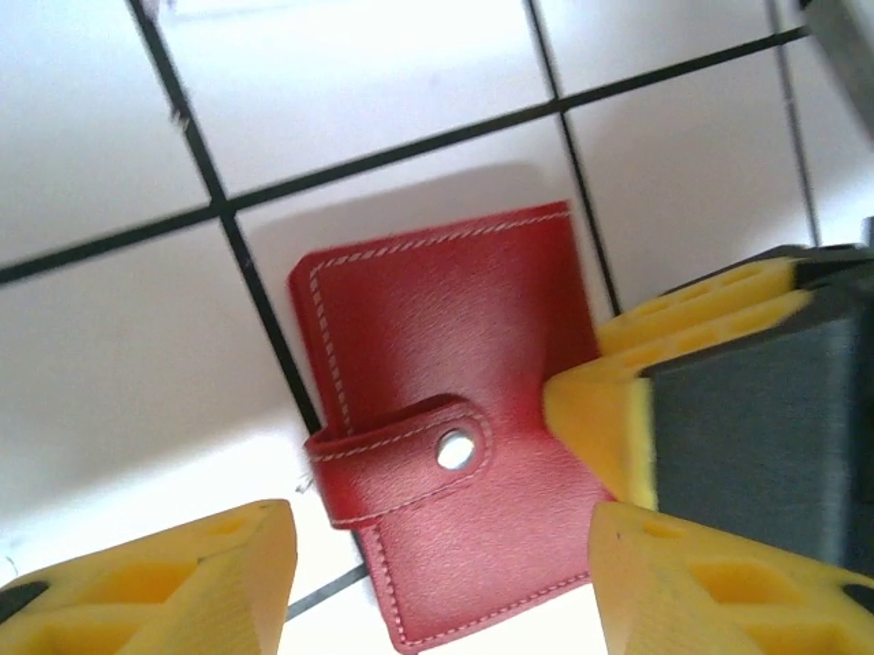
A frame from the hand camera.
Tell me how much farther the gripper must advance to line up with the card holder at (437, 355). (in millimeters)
~46 millimeters

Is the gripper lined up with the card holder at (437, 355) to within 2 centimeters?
Yes

